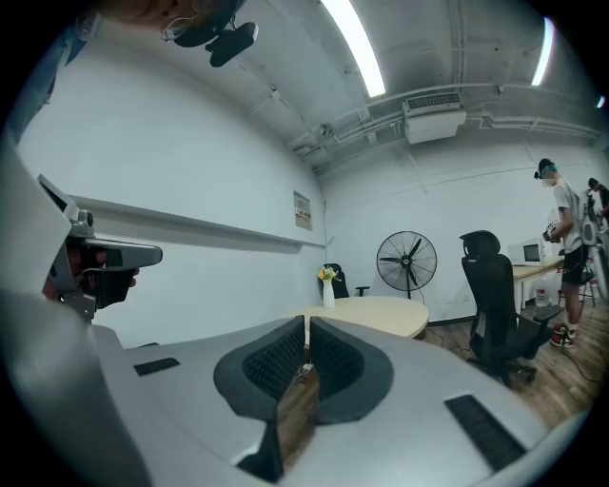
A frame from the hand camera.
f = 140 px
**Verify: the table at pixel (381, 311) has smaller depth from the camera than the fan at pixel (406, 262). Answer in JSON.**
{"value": true}

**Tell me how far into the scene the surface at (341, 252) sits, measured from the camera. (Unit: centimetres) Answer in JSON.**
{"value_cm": 263.0}

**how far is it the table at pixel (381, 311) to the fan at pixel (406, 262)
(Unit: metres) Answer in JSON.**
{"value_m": 1.141}

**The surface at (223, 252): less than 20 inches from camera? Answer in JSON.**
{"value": false}

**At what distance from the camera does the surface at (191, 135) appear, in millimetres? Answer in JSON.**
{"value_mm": 860}

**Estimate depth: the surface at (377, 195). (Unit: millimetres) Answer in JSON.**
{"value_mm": 2366}

